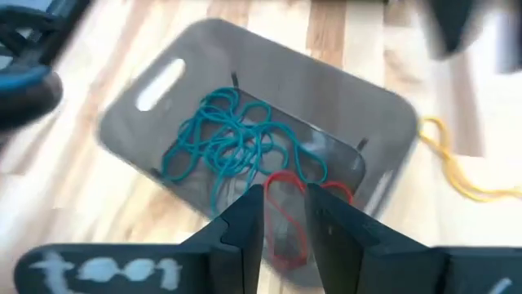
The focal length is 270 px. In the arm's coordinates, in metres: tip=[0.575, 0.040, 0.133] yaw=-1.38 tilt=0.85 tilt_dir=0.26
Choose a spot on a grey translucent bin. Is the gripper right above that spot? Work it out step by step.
Grey translucent bin: at (352, 122)
Going straight down, the gripper lands at: (288, 245)
Error right in the picture ≈ 0.068 m
Error up in the picture ≈ 0.108 m
Picture right, in the arm's axes = (cos(yaw), sin(yaw)) = (cos(-1.38), sin(-1.38)) = (0.190, -0.982)
Picture up, in the arm's axes = (-sin(yaw), cos(yaw)) = (0.982, 0.190)
Move = error right × picture right + error up × picture up = 0.068 × (0.190, -0.982) + 0.108 × (0.982, 0.190) = (0.119, -0.046) m
Goal = tip + move = (0.575, 0.040) + (0.119, -0.046) = (0.694, -0.006) m
Length of the move = √(0.119² + (-0.046)²) = 0.128 m
Lined up (within 0.02 m)? 0.128 ≥ 0.02, so no
